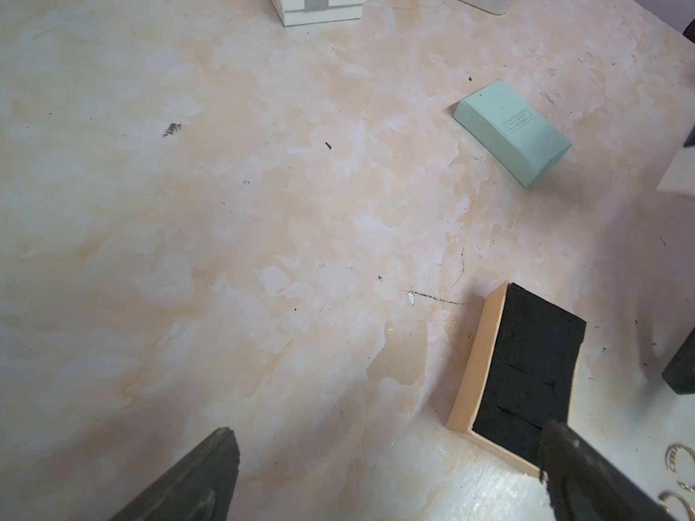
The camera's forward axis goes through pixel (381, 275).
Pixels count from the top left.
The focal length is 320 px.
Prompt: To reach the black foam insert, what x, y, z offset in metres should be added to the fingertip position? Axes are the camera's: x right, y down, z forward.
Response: (0.066, 0.009, 0.056)

